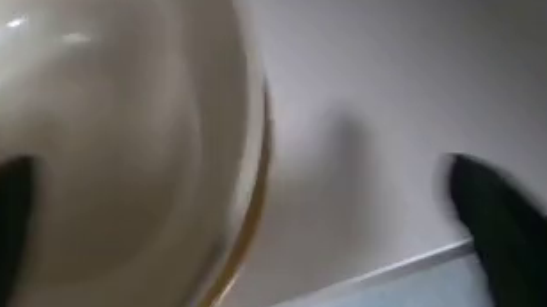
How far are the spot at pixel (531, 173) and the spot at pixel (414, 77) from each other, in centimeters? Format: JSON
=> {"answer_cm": 4.6}
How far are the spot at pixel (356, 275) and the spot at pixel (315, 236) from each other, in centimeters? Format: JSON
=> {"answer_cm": 1.8}
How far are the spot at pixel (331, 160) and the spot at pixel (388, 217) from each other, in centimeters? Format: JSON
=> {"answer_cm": 2.6}
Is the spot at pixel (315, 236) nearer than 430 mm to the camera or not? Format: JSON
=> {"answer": true}
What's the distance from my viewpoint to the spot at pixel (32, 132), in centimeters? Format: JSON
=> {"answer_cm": 17.6}
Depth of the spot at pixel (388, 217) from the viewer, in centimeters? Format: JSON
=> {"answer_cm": 19.0}
